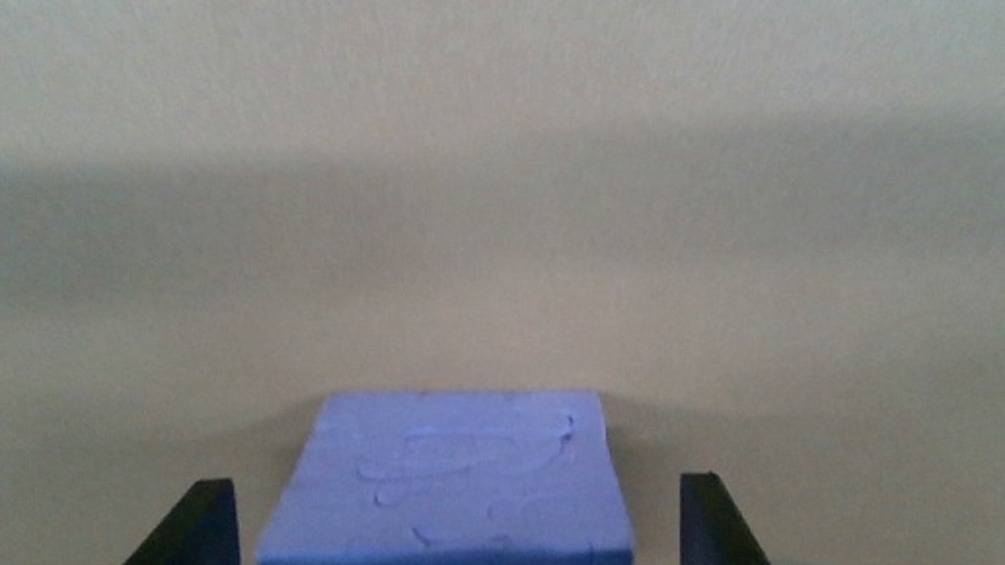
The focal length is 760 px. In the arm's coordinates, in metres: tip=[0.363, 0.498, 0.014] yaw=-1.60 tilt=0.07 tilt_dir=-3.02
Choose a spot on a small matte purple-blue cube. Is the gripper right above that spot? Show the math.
Small matte purple-blue cube: at (445, 530)
Spot straight below the gripper: (461, 485)
Offset right in the image ≈ 0.000 m
Offset up in the image ≈ 0.015 m, ignoring height (the point only appears below the landing spot because of the viewpoint)
Image right, in the arm's axes = (cos(yaw), sin(yaw)) = (cos(-1.60), sin(-1.60)) = (-0.029, -1.000)
Image up, in the arm's axes = (-sin(yaw), cos(yaw)) = (1.000, -0.029)
Move = offset right × image right + offset up × image up = 0.000 × (-0.029, -1.000) + 0.015 × (1.000, -0.029) = (0.015, 0.000) m
Target = tip + move = (0.363, 0.498) + (0.015, 0.000) = (0.378, 0.498) m
Distance to move = √(0.015² + 0.000²) = 0.015 m
Lined up (within 0.02 m)? 0.015 < 0.02, so yes
